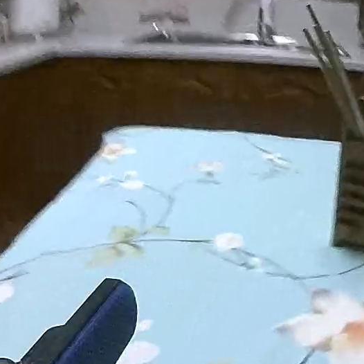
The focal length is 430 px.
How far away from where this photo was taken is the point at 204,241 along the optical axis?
0.440 metres

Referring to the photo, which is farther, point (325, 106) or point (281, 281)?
point (325, 106)

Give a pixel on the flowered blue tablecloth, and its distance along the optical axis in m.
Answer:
(190, 230), 0.457 m

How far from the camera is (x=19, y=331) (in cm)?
31.6

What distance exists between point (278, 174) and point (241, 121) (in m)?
0.892

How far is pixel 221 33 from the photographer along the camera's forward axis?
6.110ft

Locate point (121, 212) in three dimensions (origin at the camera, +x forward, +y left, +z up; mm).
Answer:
(498, 72, -35)

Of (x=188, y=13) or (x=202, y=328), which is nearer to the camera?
(x=202, y=328)

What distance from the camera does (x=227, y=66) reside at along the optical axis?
1388 millimetres

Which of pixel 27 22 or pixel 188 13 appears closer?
pixel 27 22

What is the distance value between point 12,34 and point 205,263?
1.722 m

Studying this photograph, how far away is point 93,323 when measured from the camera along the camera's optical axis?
9.6 centimetres

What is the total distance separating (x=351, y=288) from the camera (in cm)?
35.3

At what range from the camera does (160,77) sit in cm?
146.2

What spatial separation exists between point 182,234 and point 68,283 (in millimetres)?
135

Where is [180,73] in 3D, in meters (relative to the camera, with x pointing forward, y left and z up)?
(1.437, 0.015, 0.368)

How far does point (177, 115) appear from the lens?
1.502 m

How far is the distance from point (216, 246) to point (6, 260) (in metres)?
0.218
